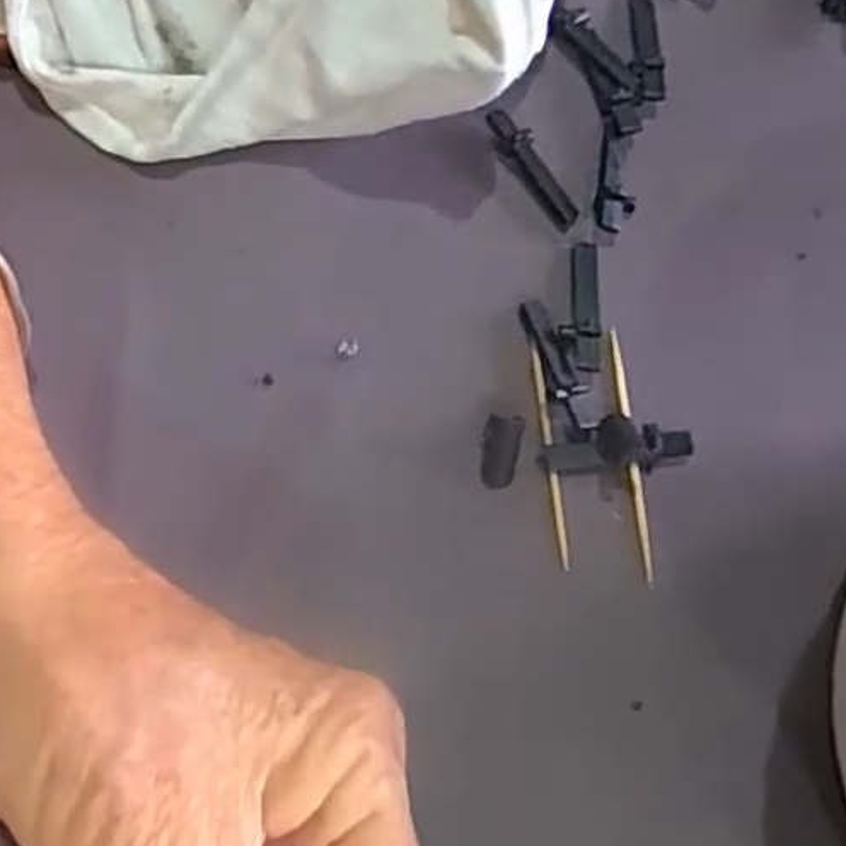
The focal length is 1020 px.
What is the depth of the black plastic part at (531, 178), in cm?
26.7
